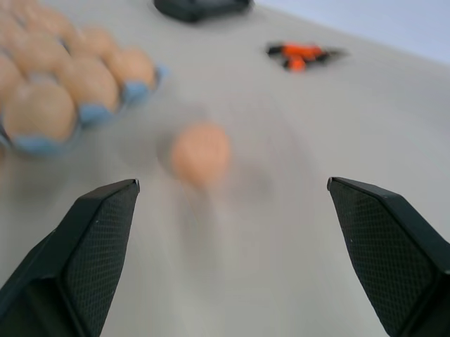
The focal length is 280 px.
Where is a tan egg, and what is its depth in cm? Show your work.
Position in the image: (86, 77)
Edge pixels: (72, 60), (110, 111)
Apparent span = √((110 - 72)² + (111 - 60)²) = 64 px
Real span ≈ 4.6 cm
Distance from the camera = focal length · real span / apparent span = 280 · 4.6 / 64 = 20.1 cm
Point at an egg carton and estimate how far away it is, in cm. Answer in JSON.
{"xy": [93, 115], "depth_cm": 20.3}
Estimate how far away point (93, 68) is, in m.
0.204
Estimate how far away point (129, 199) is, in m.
0.092
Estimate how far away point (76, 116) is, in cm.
20.1
